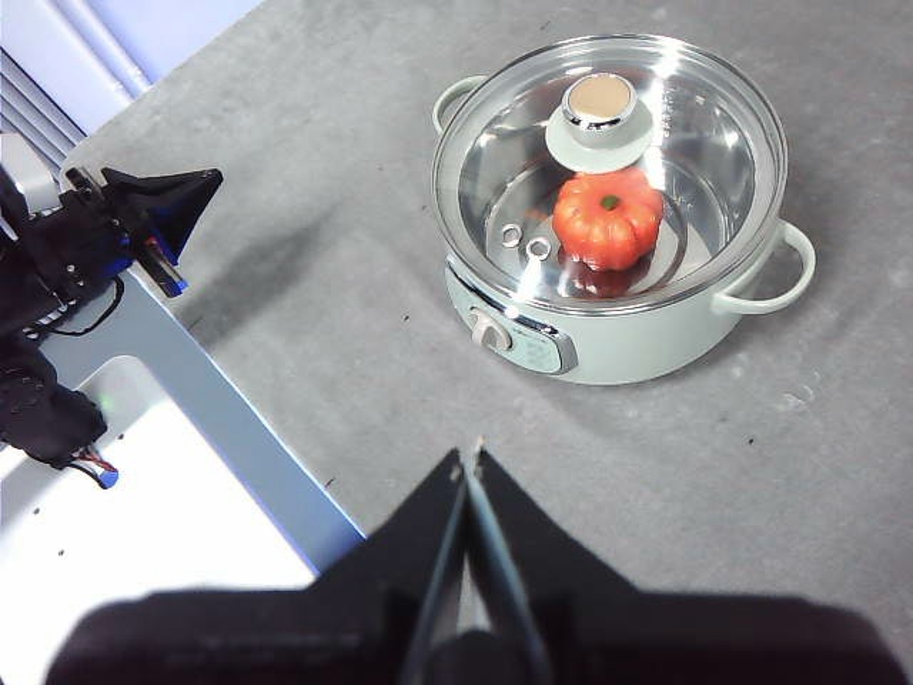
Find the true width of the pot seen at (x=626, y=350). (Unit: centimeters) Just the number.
22.8
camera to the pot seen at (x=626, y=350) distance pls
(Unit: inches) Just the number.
17.1
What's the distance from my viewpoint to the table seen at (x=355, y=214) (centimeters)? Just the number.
64.4
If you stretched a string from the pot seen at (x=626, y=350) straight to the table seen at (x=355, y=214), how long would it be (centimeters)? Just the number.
33.1
